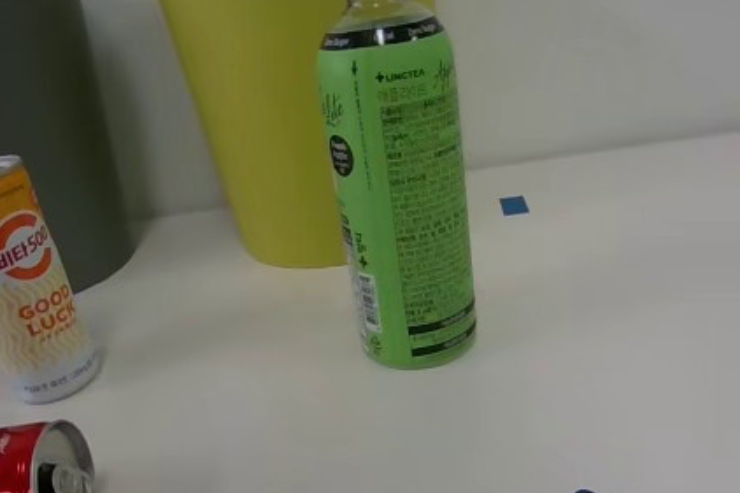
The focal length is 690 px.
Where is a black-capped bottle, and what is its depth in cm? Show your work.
Pixel: (398, 178)
Opposite edges: (331, 155), (459, 137)
Span in the image = √((459 - 331)² + (155 - 137)²) = 129 px
Physical span ≈ 5.9 cm
Depth = focal length × physical span / span in the image = 690 × 5.9 / 129 = 31.6 cm
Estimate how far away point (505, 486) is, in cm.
27.8
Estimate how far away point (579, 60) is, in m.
0.586
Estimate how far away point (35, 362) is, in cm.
38.3
